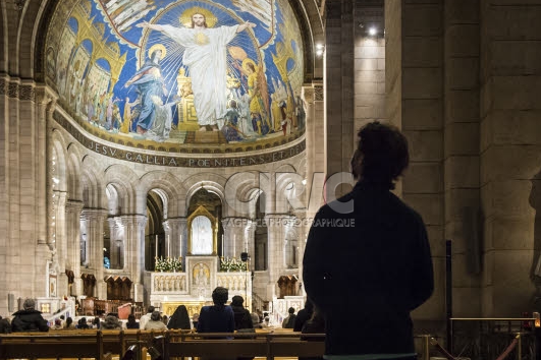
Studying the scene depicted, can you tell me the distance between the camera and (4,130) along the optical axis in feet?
106

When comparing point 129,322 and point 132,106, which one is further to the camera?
point 132,106

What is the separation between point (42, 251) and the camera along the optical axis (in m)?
33.6

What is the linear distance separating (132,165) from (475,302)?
35922 millimetres

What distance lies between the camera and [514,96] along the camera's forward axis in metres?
10.7

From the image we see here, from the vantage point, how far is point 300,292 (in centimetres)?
4159

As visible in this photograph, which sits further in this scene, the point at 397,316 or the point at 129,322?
the point at 129,322

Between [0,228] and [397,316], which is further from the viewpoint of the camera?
[0,228]

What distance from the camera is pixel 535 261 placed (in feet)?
34.7

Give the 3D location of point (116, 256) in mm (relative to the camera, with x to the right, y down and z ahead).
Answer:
(-8646, 4327, 48585)

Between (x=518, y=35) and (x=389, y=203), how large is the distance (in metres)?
7.98

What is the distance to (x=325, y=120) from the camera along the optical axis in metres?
24.2

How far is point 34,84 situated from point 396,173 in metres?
31.5

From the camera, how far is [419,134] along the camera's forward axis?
11.9m

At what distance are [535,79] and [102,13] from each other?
30815 mm

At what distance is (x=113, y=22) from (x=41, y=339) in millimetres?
31323

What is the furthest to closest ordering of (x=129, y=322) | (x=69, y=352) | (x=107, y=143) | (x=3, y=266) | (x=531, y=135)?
(x=107, y=143) → (x=3, y=266) → (x=129, y=322) → (x=531, y=135) → (x=69, y=352)

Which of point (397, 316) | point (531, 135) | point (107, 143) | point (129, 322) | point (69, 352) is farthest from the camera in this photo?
point (107, 143)

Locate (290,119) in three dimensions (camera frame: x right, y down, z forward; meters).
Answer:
(1.02, -3.02, 43.00)

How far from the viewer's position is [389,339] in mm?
3308

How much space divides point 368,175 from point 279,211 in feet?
138

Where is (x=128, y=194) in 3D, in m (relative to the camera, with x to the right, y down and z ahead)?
(-7.55, 0.79, 46.14)

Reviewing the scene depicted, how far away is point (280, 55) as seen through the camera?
41801 mm
